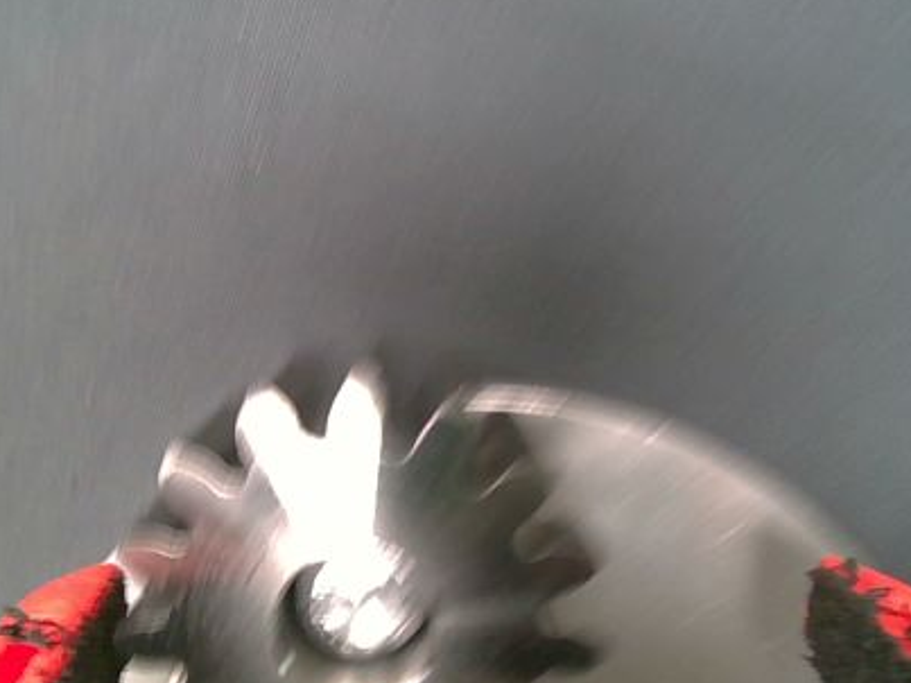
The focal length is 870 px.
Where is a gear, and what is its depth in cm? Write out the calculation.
Position in the image: (344, 602)
Endpoints: (131, 612), (544, 602)
Span in the image = sqrt((544 - 131)^2 + (612 - 602)^2) = 413 px
Real span ≈ 4.1 cm
Depth = focal length * real span / span in the image = 870 * 4.1 / 413 = 8.6 cm
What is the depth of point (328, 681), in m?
0.086
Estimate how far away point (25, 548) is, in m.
0.129
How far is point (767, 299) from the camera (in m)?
0.129
